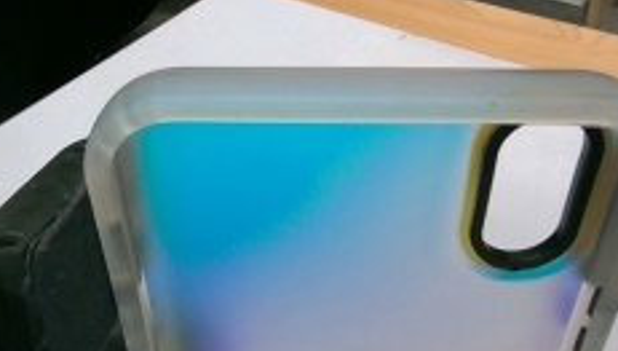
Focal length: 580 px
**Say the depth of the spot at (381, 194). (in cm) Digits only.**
7.4

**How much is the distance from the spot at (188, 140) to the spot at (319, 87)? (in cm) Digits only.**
1.6

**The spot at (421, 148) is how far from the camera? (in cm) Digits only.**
7.1

